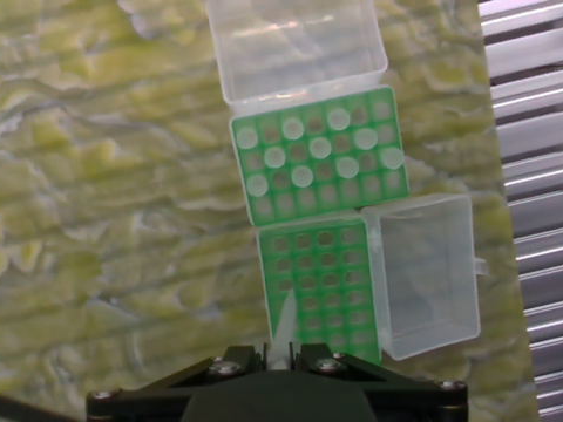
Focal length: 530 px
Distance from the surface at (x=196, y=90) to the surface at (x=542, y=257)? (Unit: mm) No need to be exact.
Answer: 392
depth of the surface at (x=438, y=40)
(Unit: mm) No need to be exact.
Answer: 508
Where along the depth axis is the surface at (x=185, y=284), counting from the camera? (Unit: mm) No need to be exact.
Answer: 551
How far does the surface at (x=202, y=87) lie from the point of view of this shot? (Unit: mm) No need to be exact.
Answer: 514
